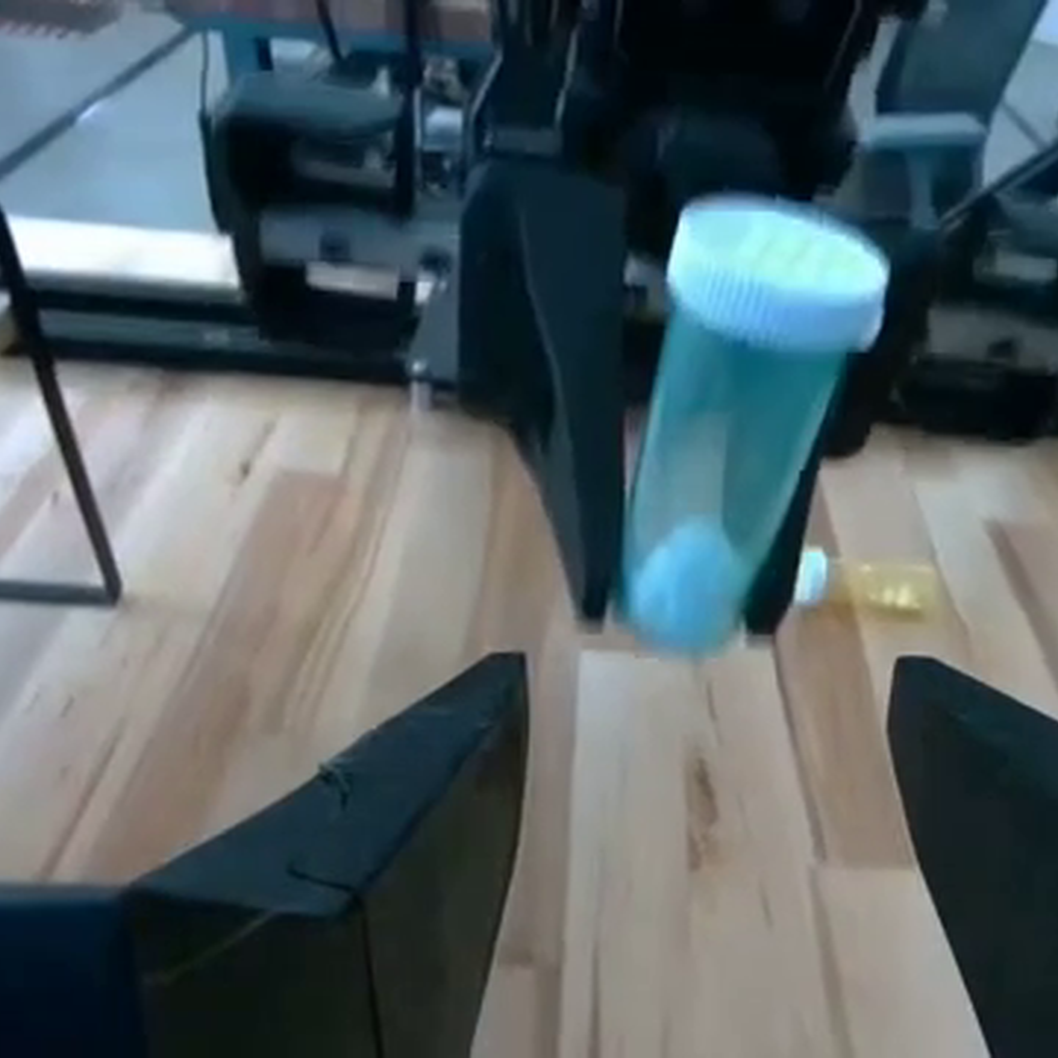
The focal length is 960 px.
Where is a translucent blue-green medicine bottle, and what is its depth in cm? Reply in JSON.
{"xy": [774, 268], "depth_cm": 11.8}
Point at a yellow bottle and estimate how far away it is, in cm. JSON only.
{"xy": [891, 589], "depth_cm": 46.1}
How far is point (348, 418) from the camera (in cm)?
53.5
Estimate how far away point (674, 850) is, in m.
0.350
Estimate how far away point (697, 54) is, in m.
0.185
